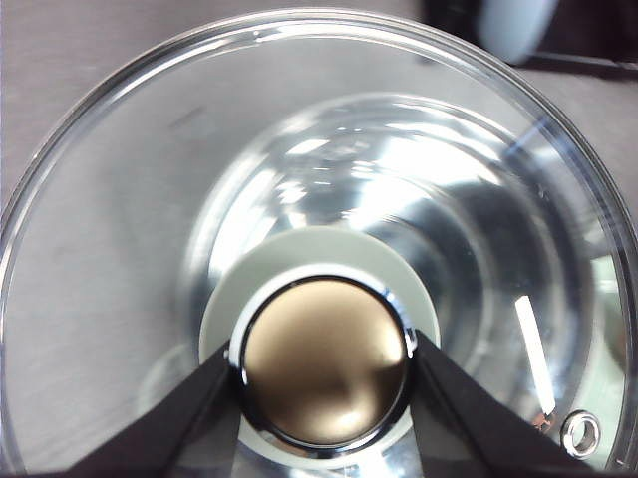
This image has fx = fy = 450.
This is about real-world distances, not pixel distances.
The Euclidean distance from the spot at pixel (66, 301) to the spot at pixel (361, 331) measures 33.9 cm.
From the lens, the spot at pixel (251, 76) is about 41.7 cm away.
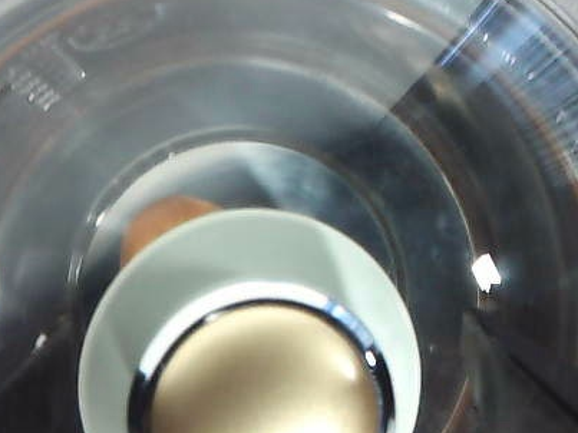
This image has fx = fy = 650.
The Euclidean distance from the spot at pixel (81, 313) to the spot at pixel (528, 399) measures 19.5 cm.
From the lens, the spot at pixel (528, 399) is about 10.1 cm away.
